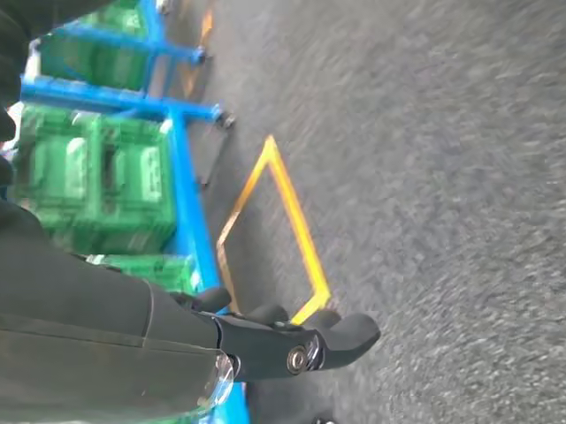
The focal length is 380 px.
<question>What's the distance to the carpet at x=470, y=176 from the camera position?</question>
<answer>Roughly 25 centimeters from the viewpoint.</answer>
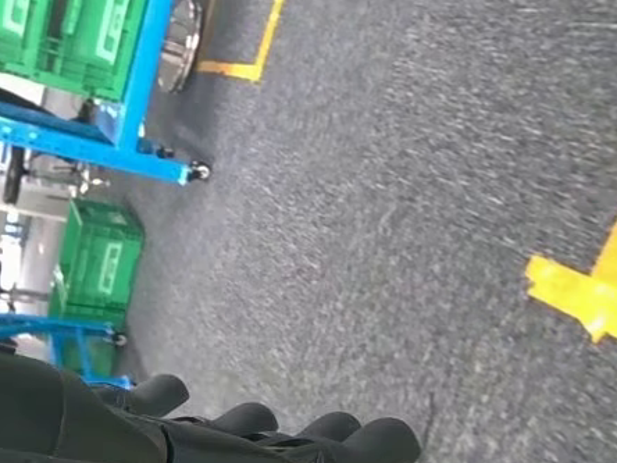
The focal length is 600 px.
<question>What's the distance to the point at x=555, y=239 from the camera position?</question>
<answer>Roughly 27 centimeters from the viewpoint.</answer>
